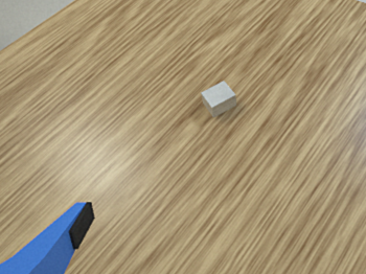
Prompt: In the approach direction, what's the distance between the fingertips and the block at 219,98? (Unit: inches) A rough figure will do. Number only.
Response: 7

